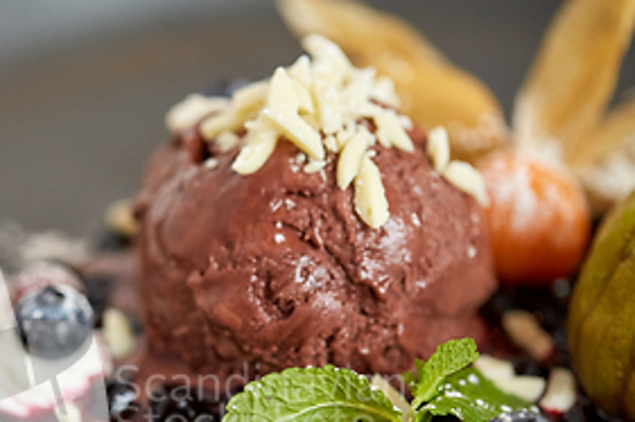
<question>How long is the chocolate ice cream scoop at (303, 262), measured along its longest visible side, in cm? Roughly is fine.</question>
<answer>5 cm</answer>
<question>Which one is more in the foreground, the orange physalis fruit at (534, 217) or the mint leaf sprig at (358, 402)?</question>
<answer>the mint leaf sprig</answer>
